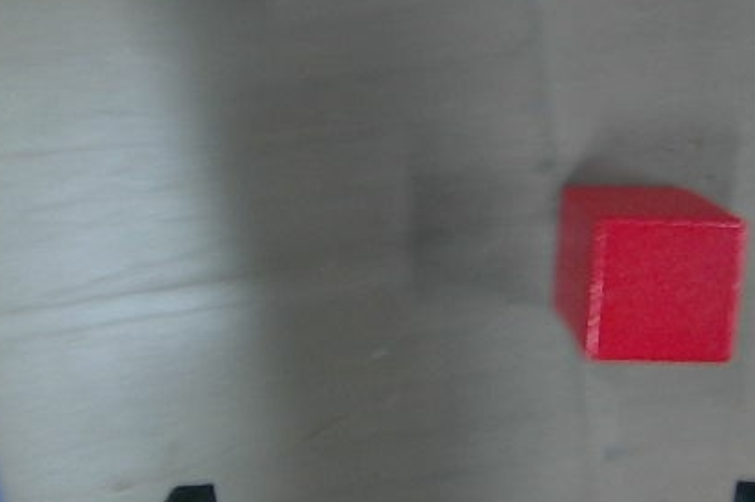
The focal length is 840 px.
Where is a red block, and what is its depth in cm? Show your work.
Position in the image: (648, 257)
Edge pixels: (558, 269), (741, 279)
Span in pixels = √((741 − 558)² + (279 − 269)²) = 183 px
True span ≈ 6.4 cm
Depth = focal length × true span ÷ span in pixels = 840 × 6.4 ÷ 183 = 29.4 cm
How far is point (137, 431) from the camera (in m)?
0.336
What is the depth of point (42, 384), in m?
0.330
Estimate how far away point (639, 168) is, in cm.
32.0
